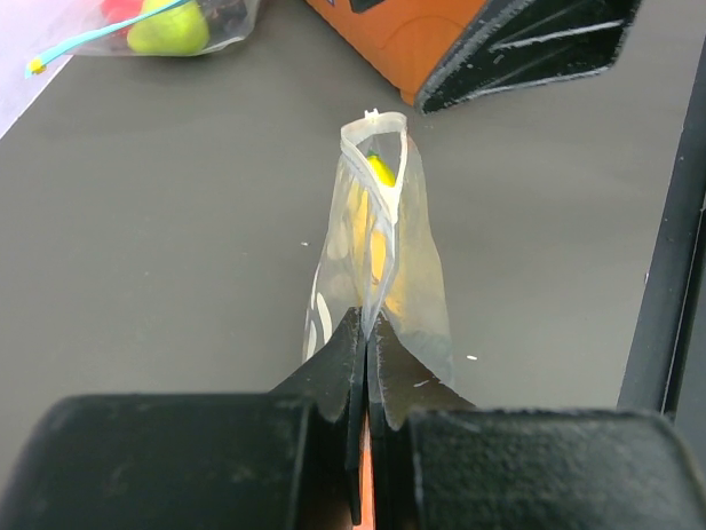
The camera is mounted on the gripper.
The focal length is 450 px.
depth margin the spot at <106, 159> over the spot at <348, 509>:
424 millimeters
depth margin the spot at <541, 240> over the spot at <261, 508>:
380 millimeters
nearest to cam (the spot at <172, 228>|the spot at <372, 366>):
The spot at <372, 366>
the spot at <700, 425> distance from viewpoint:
335 millimeters
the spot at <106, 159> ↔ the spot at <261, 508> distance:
557 millimeters
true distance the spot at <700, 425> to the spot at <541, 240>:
188 millimeters
